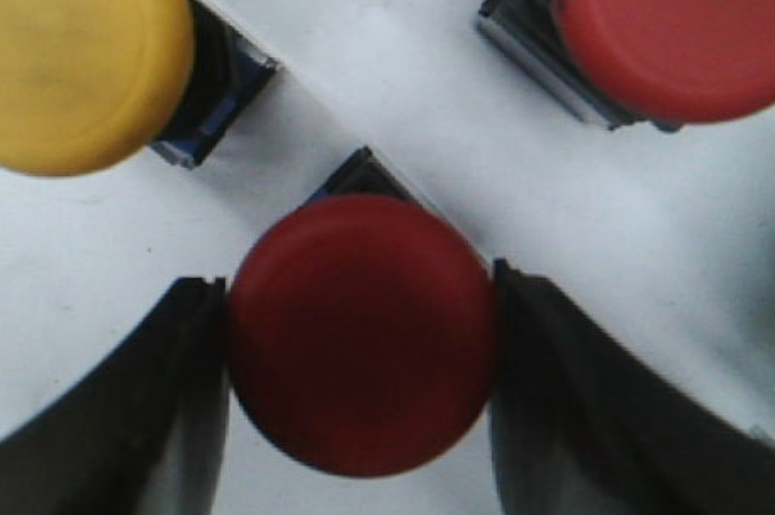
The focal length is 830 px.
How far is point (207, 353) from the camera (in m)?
0.108
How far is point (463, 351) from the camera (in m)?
0.112
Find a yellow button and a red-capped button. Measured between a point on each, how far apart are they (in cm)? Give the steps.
Yellow button: pixel (55, 48), depth ≈ 11.1 cm
Red-capped button: pixel (363, 324), depth ≈ 11.2 cm
Gap across the image ≈ 5.5 cm
Depth gap = 11.2 − 11.1 = 0.1 cm
Distance = √(gap across the image² + depth gap²) = √(5.5² + 0.1²) = 5.5 cm
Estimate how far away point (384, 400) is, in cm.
11.1
